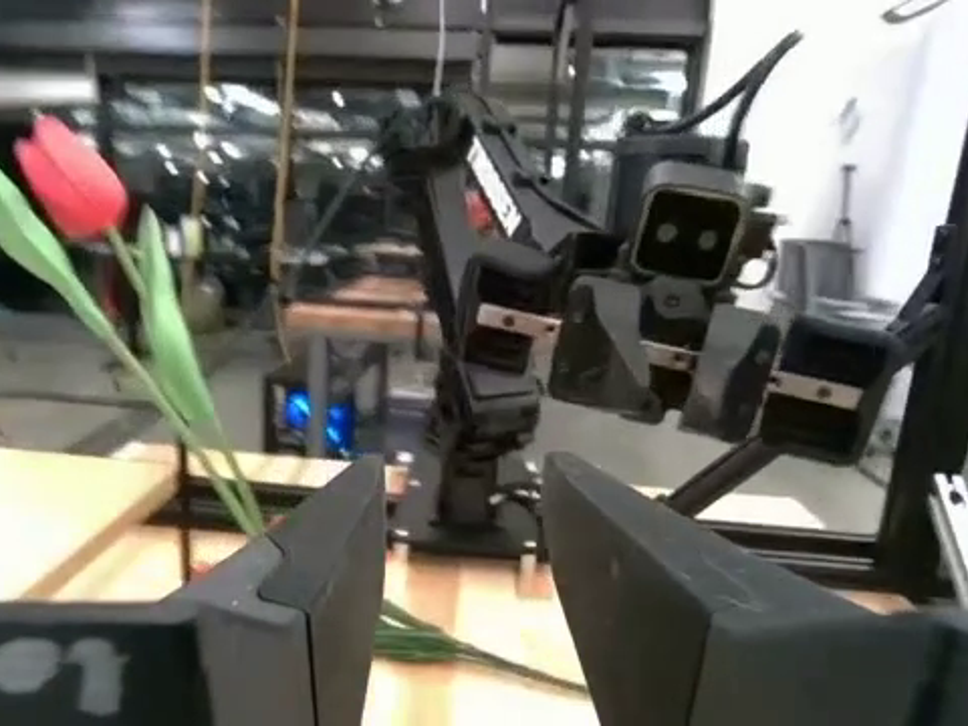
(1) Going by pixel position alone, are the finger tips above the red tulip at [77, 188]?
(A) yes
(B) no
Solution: B
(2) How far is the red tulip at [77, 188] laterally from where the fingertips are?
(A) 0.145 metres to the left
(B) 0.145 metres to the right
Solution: A
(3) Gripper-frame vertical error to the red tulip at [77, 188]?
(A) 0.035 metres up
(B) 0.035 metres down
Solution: A
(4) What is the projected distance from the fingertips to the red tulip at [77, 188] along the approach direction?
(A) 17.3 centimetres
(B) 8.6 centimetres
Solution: A
